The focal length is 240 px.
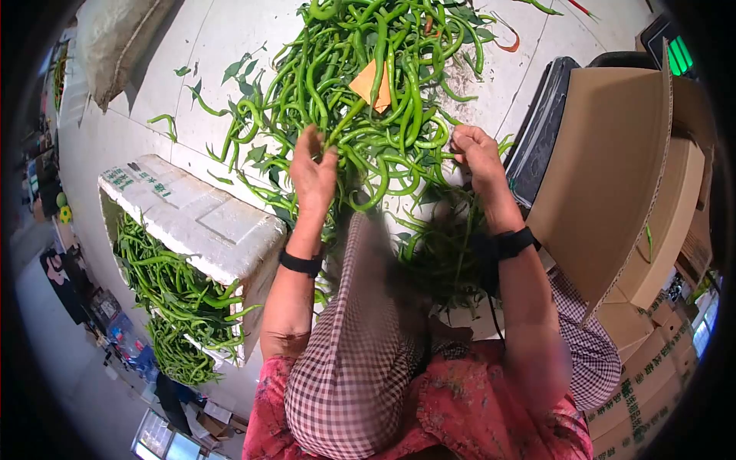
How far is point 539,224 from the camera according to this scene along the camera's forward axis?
34.9cm

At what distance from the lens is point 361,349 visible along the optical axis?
19.2 cm

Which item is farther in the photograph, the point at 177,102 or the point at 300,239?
the point at 177,102

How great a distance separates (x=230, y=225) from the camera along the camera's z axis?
0.453m

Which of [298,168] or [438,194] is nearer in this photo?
[298,168]

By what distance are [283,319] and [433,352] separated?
0.249 metres

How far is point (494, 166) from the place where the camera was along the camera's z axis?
0.973ft

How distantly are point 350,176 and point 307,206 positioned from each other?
7.19 inches

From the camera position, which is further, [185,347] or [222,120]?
[185,347]

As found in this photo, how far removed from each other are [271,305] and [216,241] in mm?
188

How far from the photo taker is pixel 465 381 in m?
0.193

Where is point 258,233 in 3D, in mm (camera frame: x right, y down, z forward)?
(-243, 36, 473)

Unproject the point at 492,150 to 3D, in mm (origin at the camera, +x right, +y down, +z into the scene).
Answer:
(183, -100, 306)

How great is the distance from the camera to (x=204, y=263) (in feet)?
1.116

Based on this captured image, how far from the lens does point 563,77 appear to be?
27.5 cm

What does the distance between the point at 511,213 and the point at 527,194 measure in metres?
0.163

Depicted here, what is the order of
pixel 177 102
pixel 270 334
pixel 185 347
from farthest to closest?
pixel 185 347, pixel 177 102, pixel 270 334

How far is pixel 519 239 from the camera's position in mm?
277

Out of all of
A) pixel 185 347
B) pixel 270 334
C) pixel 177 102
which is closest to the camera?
pixel 270 334

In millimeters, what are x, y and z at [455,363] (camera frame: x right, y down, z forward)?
(113, 193, 252)

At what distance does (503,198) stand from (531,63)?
0.369 meters

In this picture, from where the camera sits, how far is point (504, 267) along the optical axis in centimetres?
29.3

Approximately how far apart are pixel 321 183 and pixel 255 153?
27.3cm
